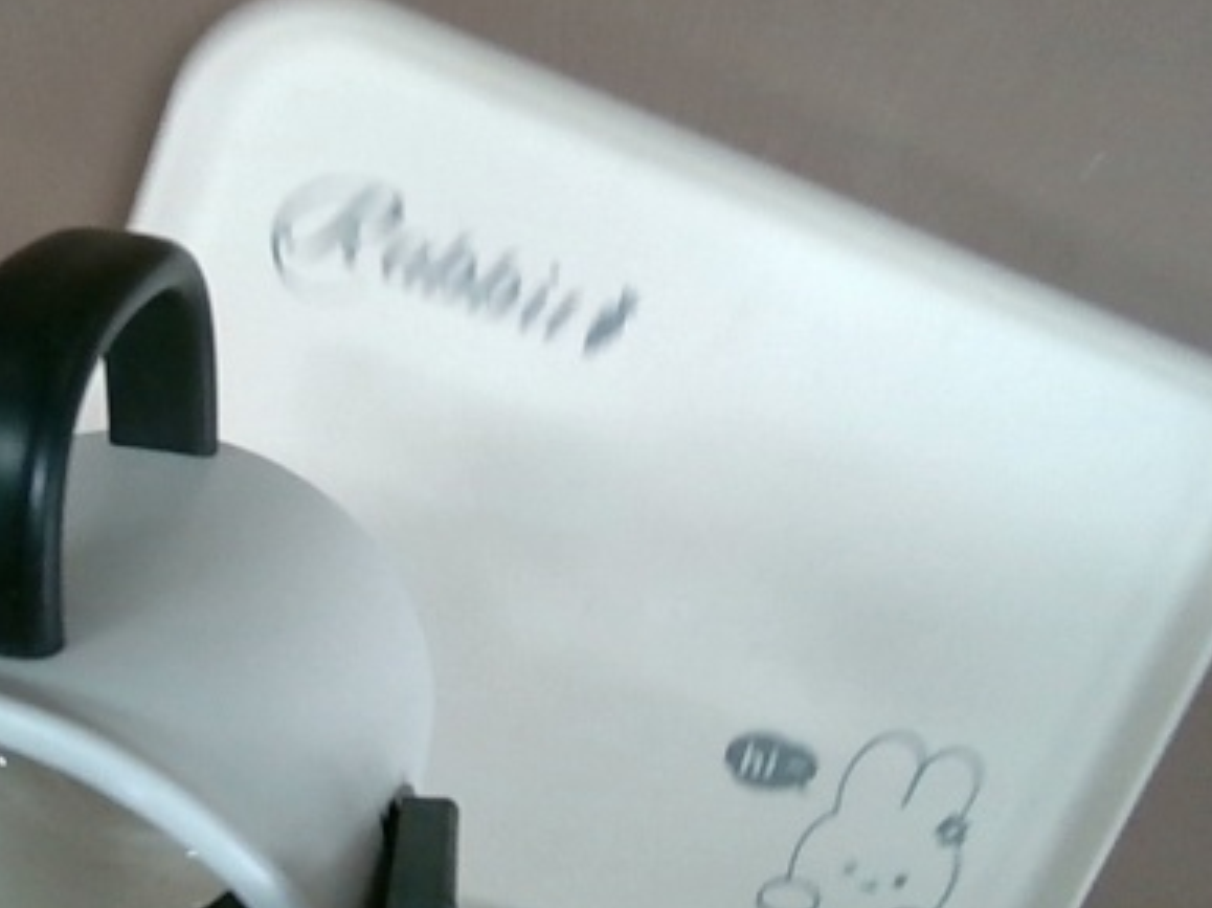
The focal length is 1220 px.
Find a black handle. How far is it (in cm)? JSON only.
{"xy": [92, 296], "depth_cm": 12.0}
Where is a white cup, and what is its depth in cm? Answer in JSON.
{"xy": [14, 793], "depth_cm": 20.4}
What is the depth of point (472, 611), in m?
0.303
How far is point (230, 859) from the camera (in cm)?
11.8
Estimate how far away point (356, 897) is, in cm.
13.3
